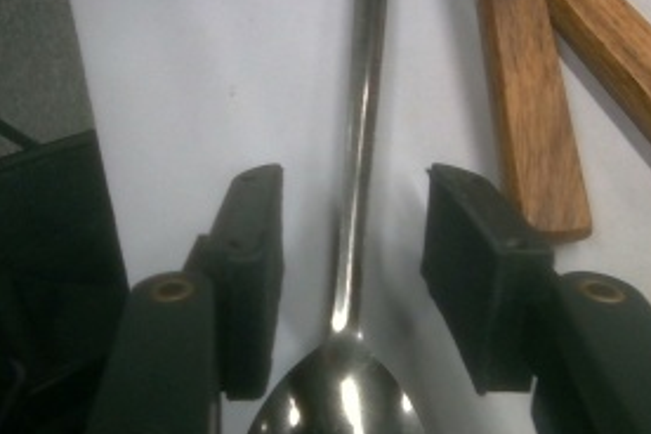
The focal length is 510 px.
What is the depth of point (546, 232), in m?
0.101
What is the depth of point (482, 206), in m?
0.078
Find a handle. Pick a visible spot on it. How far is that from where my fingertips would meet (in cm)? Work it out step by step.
Where the fingertips would meet: pixel (348, 200), depth ≈ 11.2 cm
Handle: pixel (536, 142), depth ≈ 10.6 cm
Ahead = object depth - fingertip depth = 10.6 - 11.2 = -0.6 cm
Right of the fingertips ≈ 3.9 cm
Down from the fingertips ≈ -1.2 cm
Distance = sqrt(ahead^2 + right^2 + down^2) = sqrt((-0.6)^2 + 3.9^2 + (-1.2)^2) = 4.1 cm
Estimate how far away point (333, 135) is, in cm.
12.3
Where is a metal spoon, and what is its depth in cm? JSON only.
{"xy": [338, 409], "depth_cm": 7.8}
